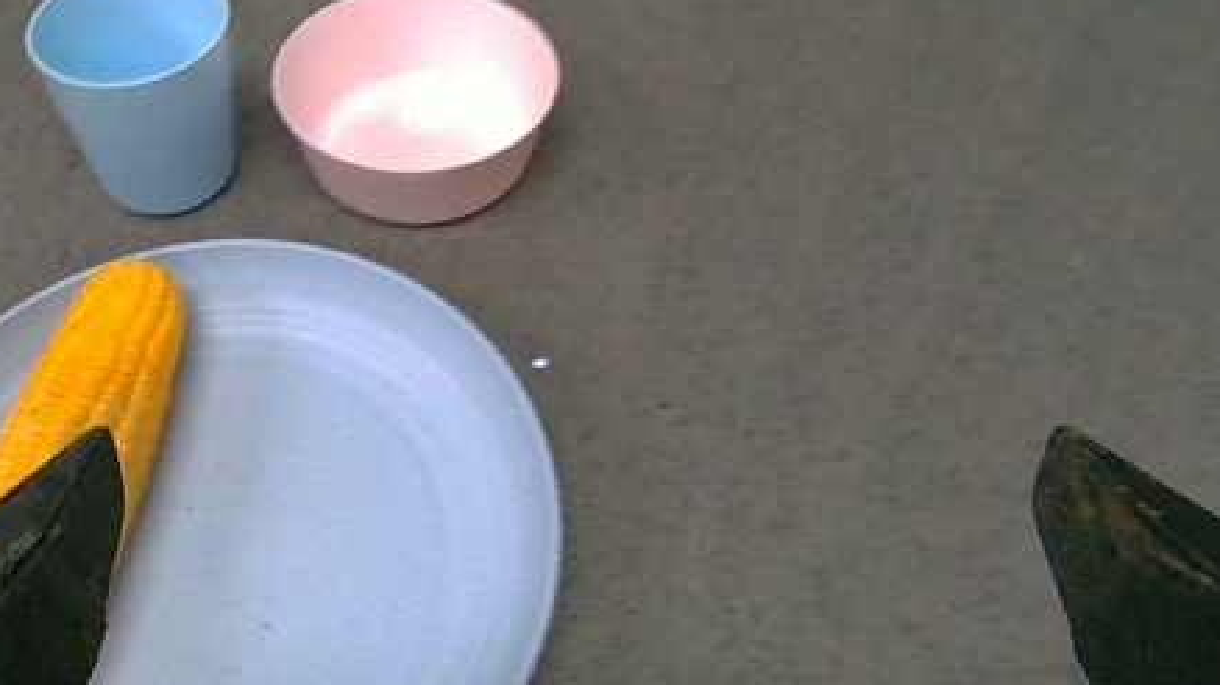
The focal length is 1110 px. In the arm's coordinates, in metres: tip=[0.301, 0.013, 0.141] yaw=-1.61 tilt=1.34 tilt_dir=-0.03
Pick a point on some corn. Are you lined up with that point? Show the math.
Corn: pixel (104, 374)
Where the gripper would land if lowered vertically: below the picture
Gap right in the picture ~ -0.129 m
Gap up in the picture ~ 0.163 m
Picture right, in the arm's axes = (cos(yaw), sin(yaw)) = (cos(-1.61), sin(-1.61)) = (-0.039, -0.999)
Picture up, in the arm's axes = (-sin(yaw), cos(yaw)) = (0.999, -0.039)
Move = gap right * picture right + gap up * picture up = -0.129 * (-0.039, -0.999) + 0.163 * (0.999, -0.039) = (0.168, 0.123) m
Target = tip + move = (0.301, 0.013) + (0.168, 0.123) = (0.469, 0.136) m
Length of the move = sqrt(0.168**2 + 0.123**2) = 0.208 m
Lined up (within 0.02 m)? 0.208 >= 0.02, so no
